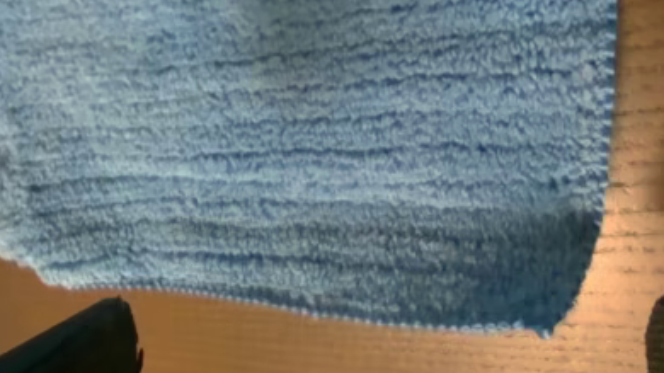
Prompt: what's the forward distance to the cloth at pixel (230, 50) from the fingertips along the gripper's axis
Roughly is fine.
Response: About 2 inches.

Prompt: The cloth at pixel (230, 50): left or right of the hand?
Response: From what I can see, left.

